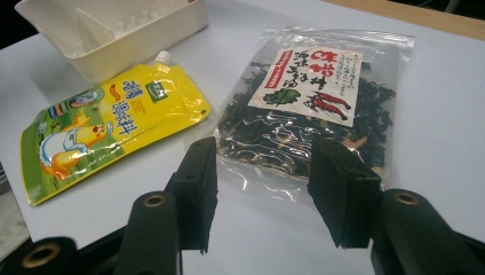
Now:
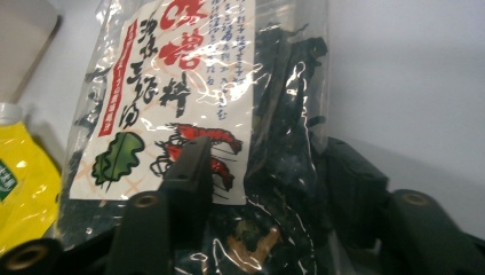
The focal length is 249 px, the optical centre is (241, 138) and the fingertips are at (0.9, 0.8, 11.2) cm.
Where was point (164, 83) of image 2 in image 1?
[311, 77]
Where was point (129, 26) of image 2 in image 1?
[285, 52]
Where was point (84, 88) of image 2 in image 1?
[248, 68]
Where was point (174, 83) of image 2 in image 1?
[317, 78]
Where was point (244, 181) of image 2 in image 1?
[352, 119]
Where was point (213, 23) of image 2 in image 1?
[340, 65]
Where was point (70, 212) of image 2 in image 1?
[247, 111]
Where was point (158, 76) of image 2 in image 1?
[308, 74]
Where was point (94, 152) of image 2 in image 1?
[263, 92]
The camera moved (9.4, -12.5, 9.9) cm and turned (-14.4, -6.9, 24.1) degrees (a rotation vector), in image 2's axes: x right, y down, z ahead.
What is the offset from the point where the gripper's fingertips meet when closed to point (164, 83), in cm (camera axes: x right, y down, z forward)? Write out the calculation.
Same point in image 1: (311, 77)
Lens distortion: small
Corrected for the turn = (311, 77) rotated by (14.4, 6.9, -24.1) degrees = (303, -33)
Shift in x = 303 - 164 = 139 px
Pixels from centre = 303 - 241 = 62 px
Depth = (focal length * move right - pixels from centre * move ahead) / shift = (249 * 9.4 - 62 * 9.9) / 139 = (2340.6 - 613.8) / 139 = 1726.8 / 139 = 12.4 cm
Right of the camera = (x - centre x) * depth / focal length = (164 - 241) * 12.4 / 249 = -3.8 cm
Down from the camera = (y - centre y) * depth / focal length = (83 - 138) * 12.4 / 249 = -2.7 cm
Offset = (right, down, depth) - fingertips = (-3.8, -2.7, 12.4) - (0.9, 0.8, 11.2) = (-4.7, -3.5, 1.2) cm
Would the fingertips close on that exact spot? no
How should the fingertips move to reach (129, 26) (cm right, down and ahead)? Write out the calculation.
Same point in image 1: (285, 52)
Lens distortion: small
Corrected for the turn = (285, 52) rotated by (14.4, 6.9, -24.1) degrees = (264, -47)
Shift in x = 264 - 129 = 135 px
Pixels from centre = 264 - 241 = 23 px
Depth = (focal length * move right - pixels from centre * move ahead) / shift = (249 * 9.4 - 23 * 9.9) / 135 = (2340.6 - 227.7) / 135 = 2112.9 / 135 = 15.7 cm
Right of the camera = (x - centre x) * depth / focal length = (129 - 241) * 15.7 / 249 = -7.1 cm
Down from the camera = (y - centre y) * depth / focal length = (26 - 138) * 15.7 / 249 = -7.1 cm
Offset = (right, down, depth) - fingertips = (-7.1, -7.1, 15.7) - (0.9, 0.8, 11.2) = (-8.0, -7.9, 4.5) cm
Would the fingertips close on that exact spot? no
